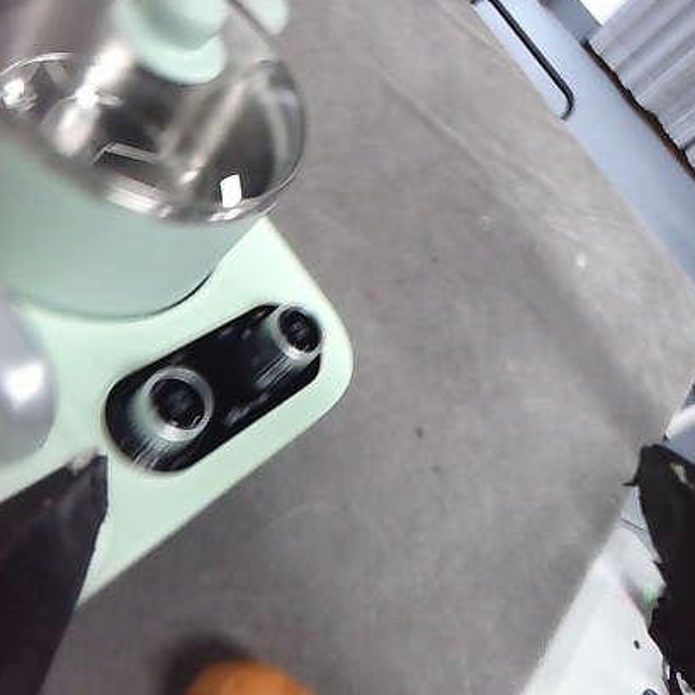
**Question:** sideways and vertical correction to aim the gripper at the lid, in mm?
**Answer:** 100 mm to the left; 42 mm up

